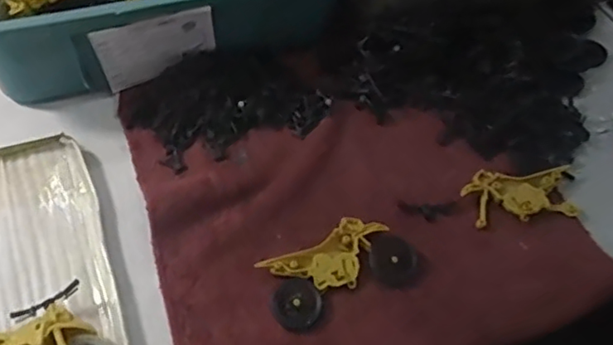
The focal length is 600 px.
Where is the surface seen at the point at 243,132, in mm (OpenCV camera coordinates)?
(-58, -37, 544)

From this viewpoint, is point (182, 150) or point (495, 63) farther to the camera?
point (495, 63)

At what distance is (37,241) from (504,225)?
1.231 ft

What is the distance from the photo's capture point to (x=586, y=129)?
0.579 m

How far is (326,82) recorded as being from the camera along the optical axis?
59.6 centimetres

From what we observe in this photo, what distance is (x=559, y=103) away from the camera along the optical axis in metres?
0.581

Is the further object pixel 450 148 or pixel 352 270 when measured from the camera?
pixel 450 148

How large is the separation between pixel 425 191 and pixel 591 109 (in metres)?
0.202

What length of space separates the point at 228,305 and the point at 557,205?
0.946 feet

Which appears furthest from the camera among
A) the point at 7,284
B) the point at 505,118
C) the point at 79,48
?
the point at 505,118

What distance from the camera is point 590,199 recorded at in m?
0.542

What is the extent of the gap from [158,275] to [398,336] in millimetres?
186

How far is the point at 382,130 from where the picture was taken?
0.563 metres

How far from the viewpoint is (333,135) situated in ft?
1.810

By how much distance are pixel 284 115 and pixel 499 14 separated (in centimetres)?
23.8

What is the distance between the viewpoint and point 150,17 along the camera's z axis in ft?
1.677

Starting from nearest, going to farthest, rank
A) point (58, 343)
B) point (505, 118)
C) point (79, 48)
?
point (58, 343)
point (79, 48)
point (505, 118)

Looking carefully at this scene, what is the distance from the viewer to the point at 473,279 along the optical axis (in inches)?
18.68

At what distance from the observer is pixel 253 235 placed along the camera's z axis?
1.582 ft

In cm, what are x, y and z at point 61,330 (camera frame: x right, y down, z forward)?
(-16.5, 10.6, 40.3)

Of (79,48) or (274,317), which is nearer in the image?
(274,317)

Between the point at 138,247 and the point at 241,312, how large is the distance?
9.9cm

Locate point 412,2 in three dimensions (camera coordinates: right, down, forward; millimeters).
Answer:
(105, -167, 588)
